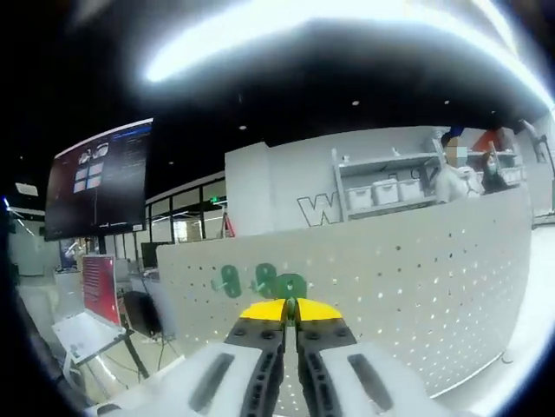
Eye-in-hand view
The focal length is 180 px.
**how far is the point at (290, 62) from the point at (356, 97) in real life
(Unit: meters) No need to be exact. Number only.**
1.10

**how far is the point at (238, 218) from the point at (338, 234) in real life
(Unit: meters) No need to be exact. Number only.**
2.72

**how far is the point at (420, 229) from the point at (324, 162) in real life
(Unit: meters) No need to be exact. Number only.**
2.72

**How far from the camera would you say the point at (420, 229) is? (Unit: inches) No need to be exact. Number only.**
7

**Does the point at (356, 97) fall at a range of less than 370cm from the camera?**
yes

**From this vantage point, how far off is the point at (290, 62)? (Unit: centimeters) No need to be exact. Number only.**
149

